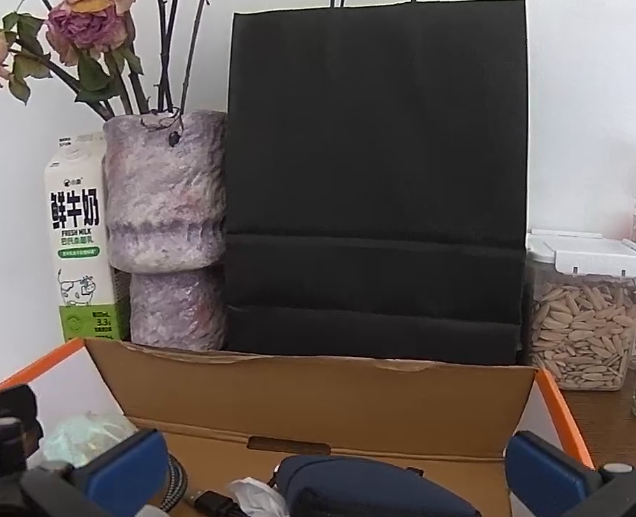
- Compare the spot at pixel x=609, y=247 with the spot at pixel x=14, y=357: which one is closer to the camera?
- the spot at pixel x=609, y=247
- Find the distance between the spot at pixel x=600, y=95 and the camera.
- 0.435 metres
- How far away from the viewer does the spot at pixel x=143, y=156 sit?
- 0.431 metres
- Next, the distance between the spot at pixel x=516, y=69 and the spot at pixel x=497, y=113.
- 0.037 metres
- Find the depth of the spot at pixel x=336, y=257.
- 0.421 metres
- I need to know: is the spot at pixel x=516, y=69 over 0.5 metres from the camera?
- no
